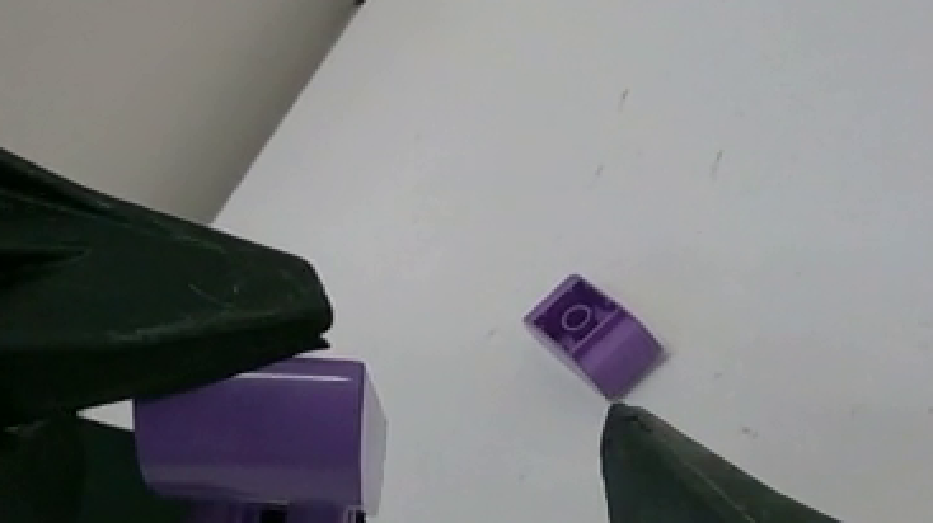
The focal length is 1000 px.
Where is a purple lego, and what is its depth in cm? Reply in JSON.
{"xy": [583, 326], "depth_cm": 42.6}
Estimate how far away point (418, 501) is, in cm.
44.3
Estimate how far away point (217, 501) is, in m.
0.152
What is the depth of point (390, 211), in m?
0.601
